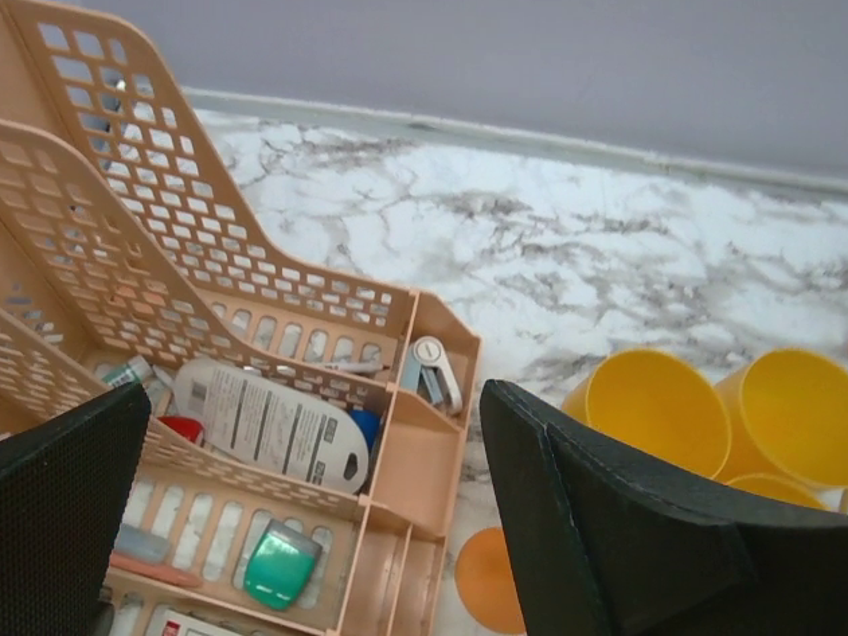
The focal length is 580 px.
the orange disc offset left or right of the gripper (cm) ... 11.4 right
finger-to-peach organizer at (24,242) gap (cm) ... 28.5
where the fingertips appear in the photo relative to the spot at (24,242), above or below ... below
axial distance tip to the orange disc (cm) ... 4.8
